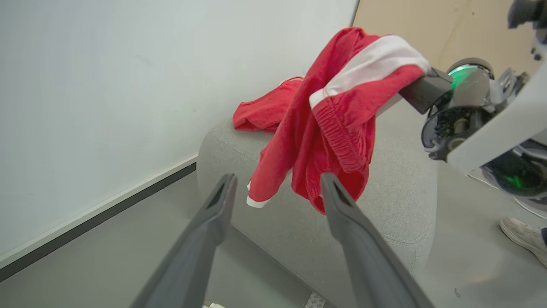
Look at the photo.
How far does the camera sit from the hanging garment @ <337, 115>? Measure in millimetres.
approximately 151mm
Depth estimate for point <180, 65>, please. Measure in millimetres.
approximately 611mm
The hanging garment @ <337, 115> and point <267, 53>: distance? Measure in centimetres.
approximately 89.3cm
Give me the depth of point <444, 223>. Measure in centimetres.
approximately 82.0cm
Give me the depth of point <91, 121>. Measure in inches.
approximately 19.2in
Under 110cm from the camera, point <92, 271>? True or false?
true
